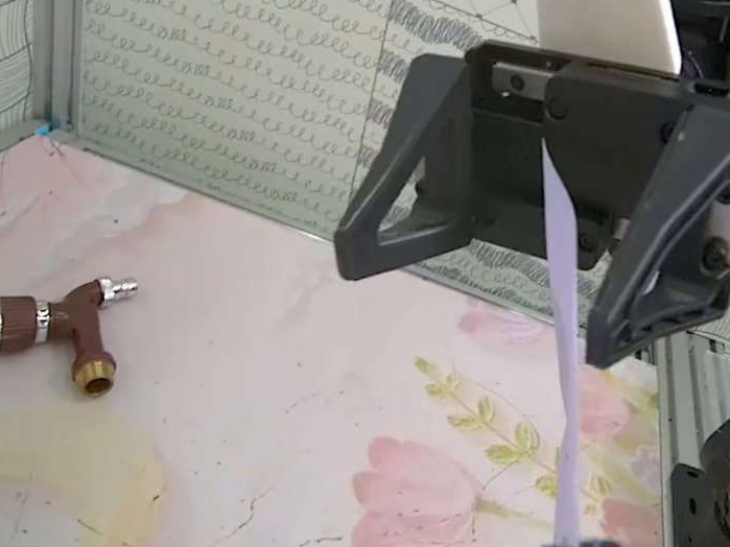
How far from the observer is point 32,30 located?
858mm

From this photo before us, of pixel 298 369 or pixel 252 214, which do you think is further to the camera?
pixel 252 214

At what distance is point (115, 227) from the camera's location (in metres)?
0.770

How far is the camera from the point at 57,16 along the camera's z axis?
2.803ft

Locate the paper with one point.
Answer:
(565, 338)

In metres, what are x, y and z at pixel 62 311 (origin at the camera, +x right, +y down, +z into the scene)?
(-0.217, 0.022, 0.643)

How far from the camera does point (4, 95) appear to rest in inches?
34.02

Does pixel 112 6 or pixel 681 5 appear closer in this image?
pixel 681 5

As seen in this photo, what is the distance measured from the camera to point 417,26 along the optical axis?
0.730 m

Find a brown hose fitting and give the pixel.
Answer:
[64, 326]

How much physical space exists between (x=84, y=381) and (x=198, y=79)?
37.2cm

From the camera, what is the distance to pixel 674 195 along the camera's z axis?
0.574 feet

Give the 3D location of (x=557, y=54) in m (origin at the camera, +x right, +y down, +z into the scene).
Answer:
(0.066, -0.072, 0.233)

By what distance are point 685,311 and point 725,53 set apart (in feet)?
0.450

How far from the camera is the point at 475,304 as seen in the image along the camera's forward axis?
776mm

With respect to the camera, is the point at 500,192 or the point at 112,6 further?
the point at 112,6

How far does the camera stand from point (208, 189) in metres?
0.927

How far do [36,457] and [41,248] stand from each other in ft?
0.704

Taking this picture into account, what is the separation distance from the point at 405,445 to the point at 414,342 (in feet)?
0.385
